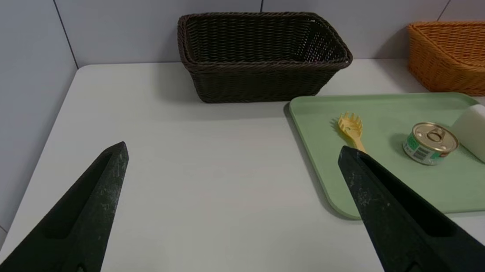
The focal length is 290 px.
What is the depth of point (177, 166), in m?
0.440
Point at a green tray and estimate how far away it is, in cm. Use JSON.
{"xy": [453, 183], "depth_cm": 42.2}
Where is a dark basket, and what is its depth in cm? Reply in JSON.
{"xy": [290, 66], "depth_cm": 45.9}
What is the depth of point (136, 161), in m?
0.446
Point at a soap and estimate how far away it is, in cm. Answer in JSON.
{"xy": [471, 129], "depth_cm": 44.6}
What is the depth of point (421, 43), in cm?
57.6
